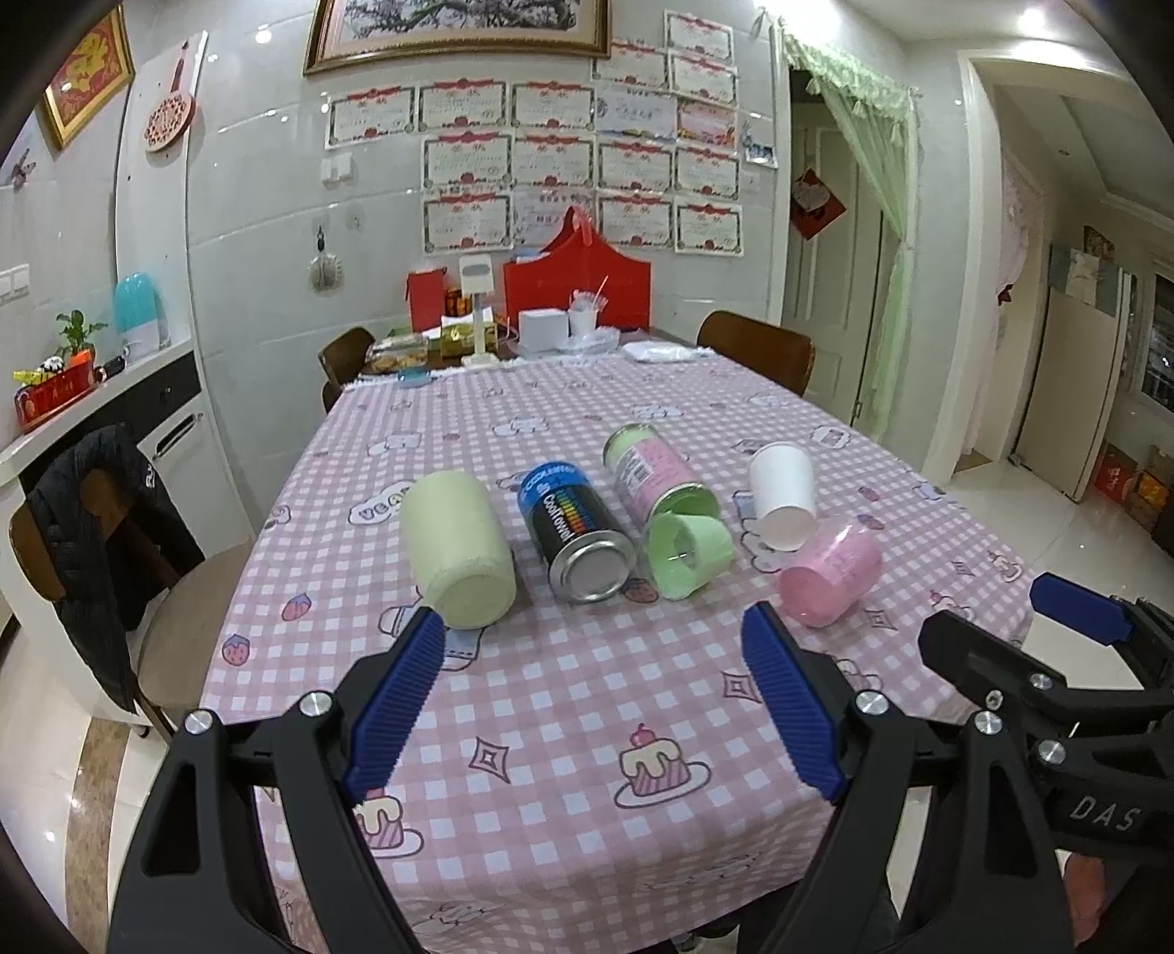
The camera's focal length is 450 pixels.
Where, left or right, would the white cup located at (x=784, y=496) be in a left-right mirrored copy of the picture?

left

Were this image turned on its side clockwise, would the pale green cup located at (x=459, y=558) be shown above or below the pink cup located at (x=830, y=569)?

above

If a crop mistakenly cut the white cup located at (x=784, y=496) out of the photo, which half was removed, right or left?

right

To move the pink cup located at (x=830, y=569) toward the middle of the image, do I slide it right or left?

left

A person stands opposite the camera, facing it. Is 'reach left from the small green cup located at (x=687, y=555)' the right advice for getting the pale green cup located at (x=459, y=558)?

no

